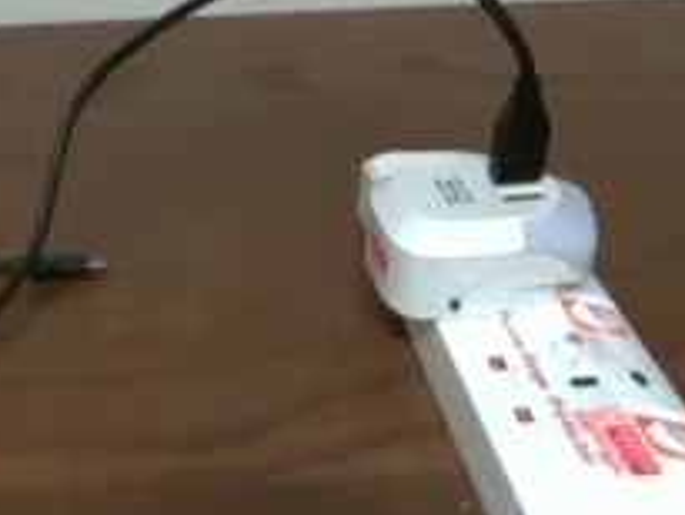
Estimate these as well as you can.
Q1. How far are the spot at (x=653, y=1) and the spot at (x=279, y=172) from each other in inches?
A1. 11.6 in

Q2. The spot at (x=1, y=91) is how far from the camera in inches?
A2. 20.4 in

Q3. Ranking the spot at (x=339, y=489) and the spot at (x=305, y=215) by distance from the camera, which comes out farther?
A3. the spot at (x=305, y=215)

